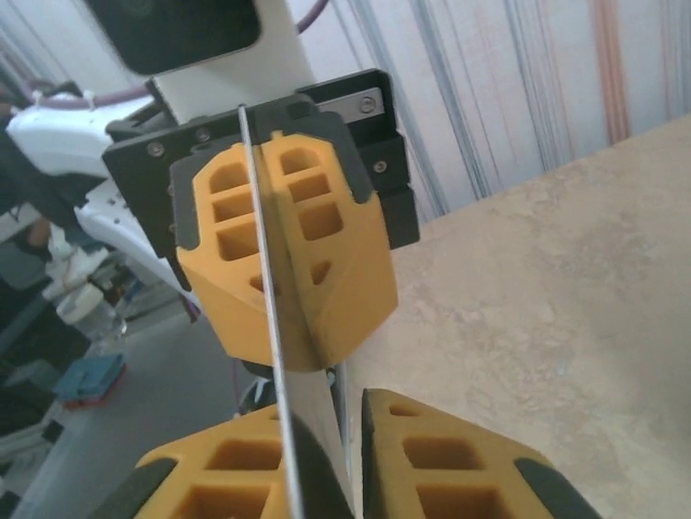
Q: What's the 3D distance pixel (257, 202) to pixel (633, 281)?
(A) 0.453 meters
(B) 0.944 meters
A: (A)
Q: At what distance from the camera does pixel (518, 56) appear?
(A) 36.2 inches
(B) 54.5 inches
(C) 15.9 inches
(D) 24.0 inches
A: (D)
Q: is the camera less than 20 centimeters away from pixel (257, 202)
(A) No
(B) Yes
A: (B)
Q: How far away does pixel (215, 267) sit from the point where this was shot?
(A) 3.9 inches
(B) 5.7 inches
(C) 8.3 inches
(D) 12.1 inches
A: (A)
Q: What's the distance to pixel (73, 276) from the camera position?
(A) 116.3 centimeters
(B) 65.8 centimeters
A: (A)
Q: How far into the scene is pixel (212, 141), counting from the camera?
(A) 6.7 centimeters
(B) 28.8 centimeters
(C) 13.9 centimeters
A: (C)
